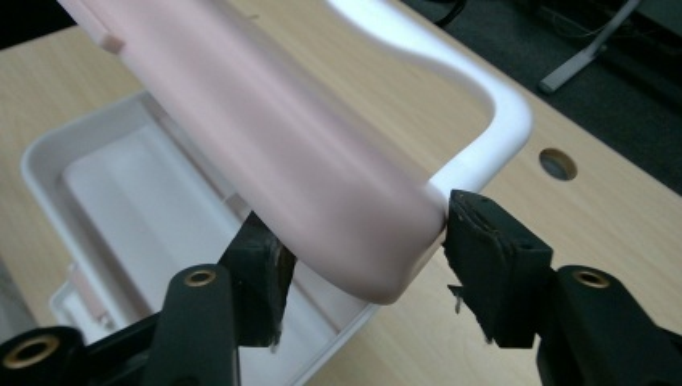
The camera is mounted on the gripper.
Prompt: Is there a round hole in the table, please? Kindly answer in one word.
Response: Yes

Prompt: Is pixel (603, 296) nearer the camera than pixel (87, 156) is?
Response: Yes.

Prompt: Measure the lid near (274, 151) to pixel (566, 135), straight line. Answer in millimeters. A rough figure will do. Use a full sentence.
Response: The real-world distance between the lid near (274, 151) and pixel (566, 135) is approximately 499mm.

Prompt: Pixel (357, 279): less than 80mm from camera?
Response: No.

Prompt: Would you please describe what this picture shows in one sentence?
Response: A black two-fingered gripper holds a pink piece with a white curved bar beside it, above an open white container on a light wooden table.

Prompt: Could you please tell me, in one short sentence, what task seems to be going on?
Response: The gripper seems to be moving a pink lid-like piece off or onto an open white container.

Prompt: The lid near (274, 151) — depth, in millimeters? A rough figure will do. Use a full sentence.
Response: The picture puts the lid near (274, 151) at a depth of 85mm.

